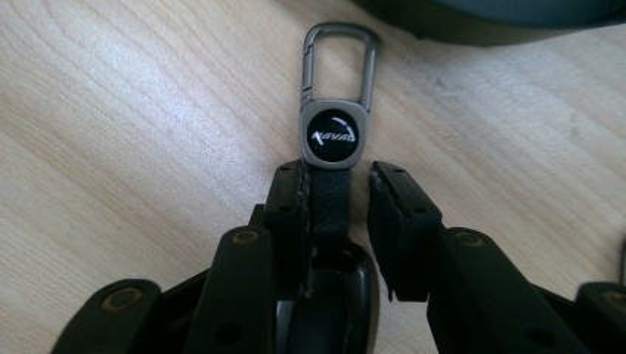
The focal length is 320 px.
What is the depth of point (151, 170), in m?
0.109
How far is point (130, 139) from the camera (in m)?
0.106
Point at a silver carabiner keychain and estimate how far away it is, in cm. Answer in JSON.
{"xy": [332, 118], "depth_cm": 8.3}
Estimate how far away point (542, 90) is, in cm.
9.9
